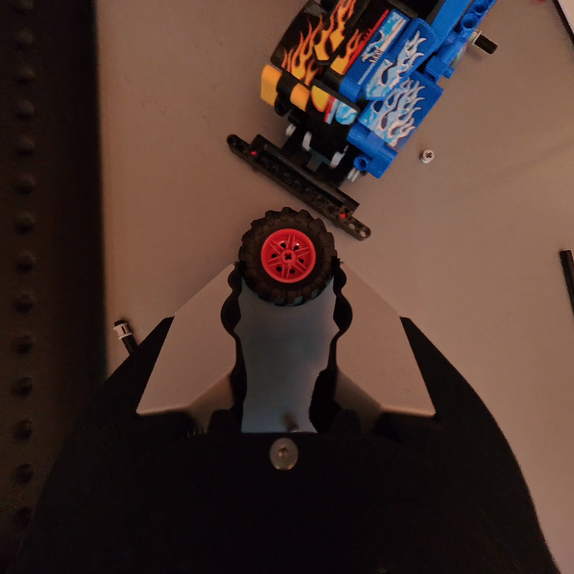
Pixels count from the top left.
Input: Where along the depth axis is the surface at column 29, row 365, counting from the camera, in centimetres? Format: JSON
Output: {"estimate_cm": 12.6}
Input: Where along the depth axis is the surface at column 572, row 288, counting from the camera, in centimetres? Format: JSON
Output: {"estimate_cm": 15.5}
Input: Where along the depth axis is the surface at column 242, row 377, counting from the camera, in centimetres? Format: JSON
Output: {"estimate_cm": 7.6}
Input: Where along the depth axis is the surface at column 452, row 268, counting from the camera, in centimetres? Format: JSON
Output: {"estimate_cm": 15.7}
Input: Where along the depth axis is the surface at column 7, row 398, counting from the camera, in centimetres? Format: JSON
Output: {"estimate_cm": 12.5}
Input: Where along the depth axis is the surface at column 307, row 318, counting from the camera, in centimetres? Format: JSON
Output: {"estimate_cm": 15.4}
